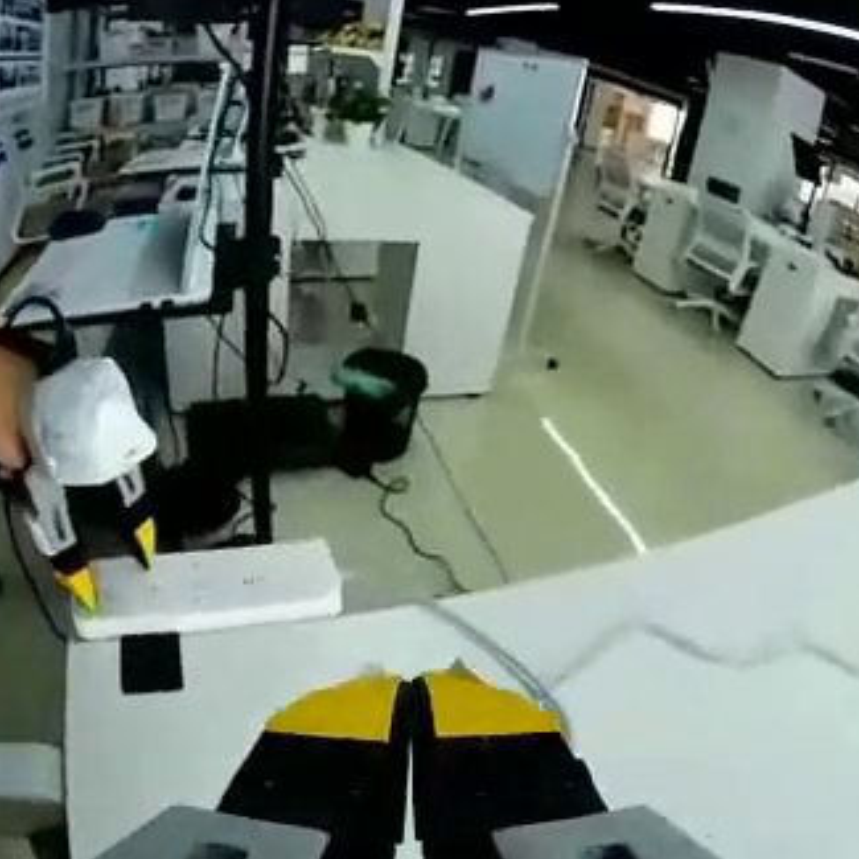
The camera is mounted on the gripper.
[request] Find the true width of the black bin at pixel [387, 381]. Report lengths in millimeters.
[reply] Around 229 millimeters.
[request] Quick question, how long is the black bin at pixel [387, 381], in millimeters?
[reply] Around 353 millimeters.
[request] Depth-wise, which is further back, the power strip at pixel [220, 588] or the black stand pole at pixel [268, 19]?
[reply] The black stand pole.
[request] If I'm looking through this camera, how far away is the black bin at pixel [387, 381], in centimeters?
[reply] Around 161.7 centimeters.
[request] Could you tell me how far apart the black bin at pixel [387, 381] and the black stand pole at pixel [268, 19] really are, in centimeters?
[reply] Around 115.6 centimeters.
